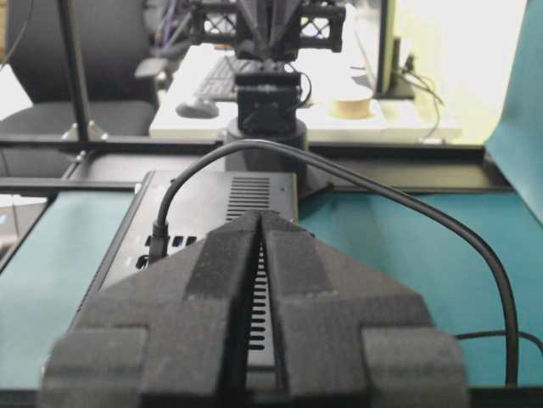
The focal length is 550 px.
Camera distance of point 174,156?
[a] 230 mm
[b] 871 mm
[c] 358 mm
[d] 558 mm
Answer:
b
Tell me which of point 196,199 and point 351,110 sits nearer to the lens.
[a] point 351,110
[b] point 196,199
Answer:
b
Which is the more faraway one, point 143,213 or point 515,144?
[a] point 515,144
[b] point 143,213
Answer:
a
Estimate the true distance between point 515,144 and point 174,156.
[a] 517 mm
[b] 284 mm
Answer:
a
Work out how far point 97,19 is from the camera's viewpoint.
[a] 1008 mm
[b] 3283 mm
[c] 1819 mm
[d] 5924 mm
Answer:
c
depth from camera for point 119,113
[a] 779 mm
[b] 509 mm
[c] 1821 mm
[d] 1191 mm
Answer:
c
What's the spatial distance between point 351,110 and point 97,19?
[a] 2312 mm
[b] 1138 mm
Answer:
b
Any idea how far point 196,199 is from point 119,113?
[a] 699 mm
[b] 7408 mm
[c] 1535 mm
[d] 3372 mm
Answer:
c
